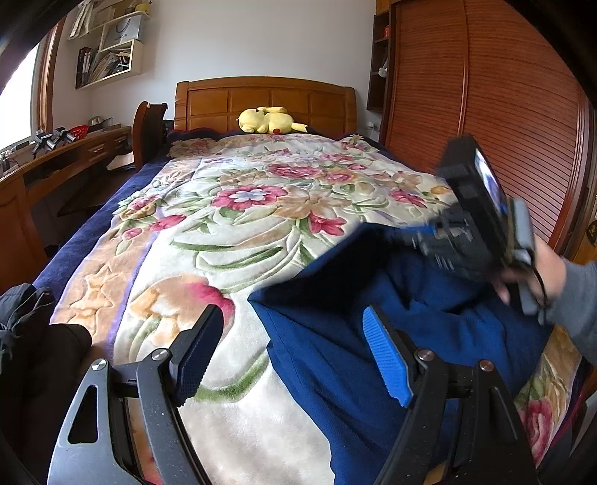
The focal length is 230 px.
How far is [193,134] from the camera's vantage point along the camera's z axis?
1.269m

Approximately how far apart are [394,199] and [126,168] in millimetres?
1385

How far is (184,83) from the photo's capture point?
47.32 inches

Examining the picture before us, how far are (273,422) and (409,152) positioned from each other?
1.559 m

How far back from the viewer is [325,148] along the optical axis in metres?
1.292

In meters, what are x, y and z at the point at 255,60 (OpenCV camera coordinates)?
(-0.276, -1.448, 1.278)

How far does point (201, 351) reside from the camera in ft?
0.271

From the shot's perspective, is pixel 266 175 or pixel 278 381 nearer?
pixel 278 381

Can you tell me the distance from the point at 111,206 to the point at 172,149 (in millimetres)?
750

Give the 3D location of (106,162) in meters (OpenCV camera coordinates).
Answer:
(-1.180, -0.564, 1.017)

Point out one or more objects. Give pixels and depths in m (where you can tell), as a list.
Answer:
- wooden desk (56, 164)
- large dark blue garment (347, 336)
- wooden headboard (261, 99): 1.404 m
- yellow plush toy (266, 120): 1.345 m
- floral bedspread (231, 209): 0.538 m
- slatted wardrobe (522, 112)

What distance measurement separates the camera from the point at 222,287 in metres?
0.318

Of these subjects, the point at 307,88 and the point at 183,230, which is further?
the point at 307,88

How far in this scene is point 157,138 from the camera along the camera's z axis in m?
1.036

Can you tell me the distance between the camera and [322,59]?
1355 mm

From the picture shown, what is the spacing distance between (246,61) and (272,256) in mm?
1718

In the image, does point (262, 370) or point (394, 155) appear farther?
point (394, 155)

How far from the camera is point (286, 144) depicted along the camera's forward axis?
4.215 feet
